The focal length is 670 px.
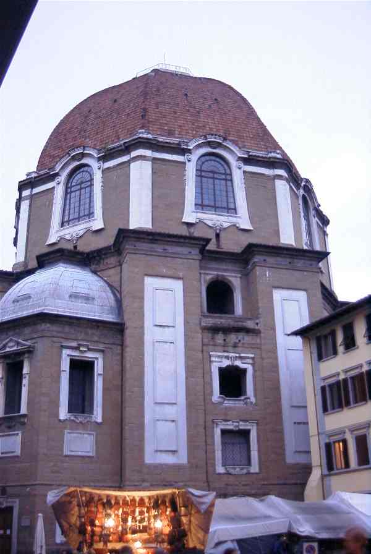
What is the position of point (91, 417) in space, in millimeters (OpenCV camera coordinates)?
(-3415, 5105, 24250)

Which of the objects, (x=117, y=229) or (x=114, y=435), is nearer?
(x=114, y=435)

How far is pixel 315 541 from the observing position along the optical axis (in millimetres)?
15773

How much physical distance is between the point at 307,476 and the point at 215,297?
910 centimetres

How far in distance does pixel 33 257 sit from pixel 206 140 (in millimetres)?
9927

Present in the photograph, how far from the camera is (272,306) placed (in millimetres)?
27938

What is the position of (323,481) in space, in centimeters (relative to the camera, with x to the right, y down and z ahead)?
(490, 727, 2367)

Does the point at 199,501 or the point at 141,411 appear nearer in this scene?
the point at 199,501

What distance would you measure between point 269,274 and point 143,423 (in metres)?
8.56

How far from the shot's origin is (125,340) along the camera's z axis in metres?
25.8

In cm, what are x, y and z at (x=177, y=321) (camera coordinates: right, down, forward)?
(-31, 179, 2658)

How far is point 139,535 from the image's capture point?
60.5 feet

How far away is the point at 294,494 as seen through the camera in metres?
24.7

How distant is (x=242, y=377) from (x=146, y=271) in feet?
19.0

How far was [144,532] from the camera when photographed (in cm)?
1855

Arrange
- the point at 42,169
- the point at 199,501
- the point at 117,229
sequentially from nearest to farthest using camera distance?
the point at 199,501
the point at 117,229
the point at 42,169

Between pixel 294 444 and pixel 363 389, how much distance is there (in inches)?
174

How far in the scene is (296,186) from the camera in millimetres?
33688

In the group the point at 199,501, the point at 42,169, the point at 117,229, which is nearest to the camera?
the point at 199,501

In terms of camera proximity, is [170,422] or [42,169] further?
[42,169]

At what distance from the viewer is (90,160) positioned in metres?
31.9

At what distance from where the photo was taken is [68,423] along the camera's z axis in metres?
23.7

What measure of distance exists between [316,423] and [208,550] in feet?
31.9
